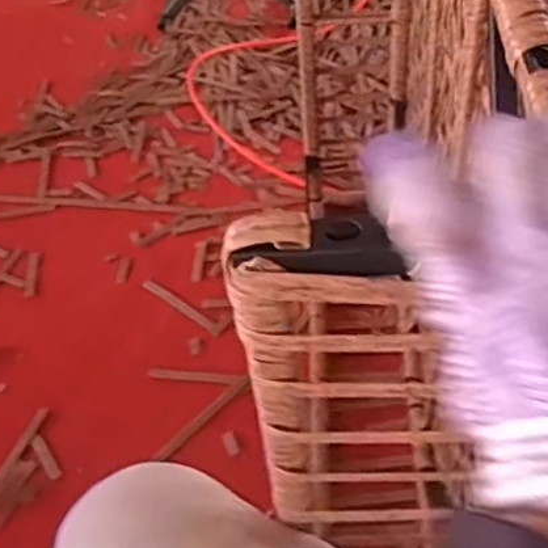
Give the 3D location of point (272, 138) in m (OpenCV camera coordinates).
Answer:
(-0.003, -0.229, 1.241)

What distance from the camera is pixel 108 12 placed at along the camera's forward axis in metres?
1.532

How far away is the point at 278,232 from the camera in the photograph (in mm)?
238

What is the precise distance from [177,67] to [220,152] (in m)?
0.287

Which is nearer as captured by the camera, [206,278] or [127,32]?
[206,278]

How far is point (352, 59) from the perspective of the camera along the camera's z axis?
0.916 m

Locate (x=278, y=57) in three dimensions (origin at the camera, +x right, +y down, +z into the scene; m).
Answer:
(0.008, -0.409, 1.375)

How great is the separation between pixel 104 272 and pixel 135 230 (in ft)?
0.264

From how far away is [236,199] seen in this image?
1134mm

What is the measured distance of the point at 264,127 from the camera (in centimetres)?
125.6

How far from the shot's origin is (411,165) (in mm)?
222

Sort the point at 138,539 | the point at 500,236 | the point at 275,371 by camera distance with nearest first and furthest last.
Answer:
the point at 500,236 < the point at 275,371 < the point at 138,539

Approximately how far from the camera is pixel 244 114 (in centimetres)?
126.8

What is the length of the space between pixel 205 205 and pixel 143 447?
383 millimetres

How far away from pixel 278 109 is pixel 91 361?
0.537m

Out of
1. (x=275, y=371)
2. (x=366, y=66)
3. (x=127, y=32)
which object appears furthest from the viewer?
(x=127, y=32)

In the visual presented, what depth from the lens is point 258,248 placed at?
23.9 centimetres

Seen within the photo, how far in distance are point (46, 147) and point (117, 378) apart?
466 millimetres

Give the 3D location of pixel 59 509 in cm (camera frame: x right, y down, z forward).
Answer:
(-22.9, 25.0, 87.6)

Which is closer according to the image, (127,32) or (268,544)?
(268,544)

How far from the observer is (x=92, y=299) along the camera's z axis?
42.06 inches

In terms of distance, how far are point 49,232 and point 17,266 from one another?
0.068 m

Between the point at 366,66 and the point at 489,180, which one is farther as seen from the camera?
the point at 366,66
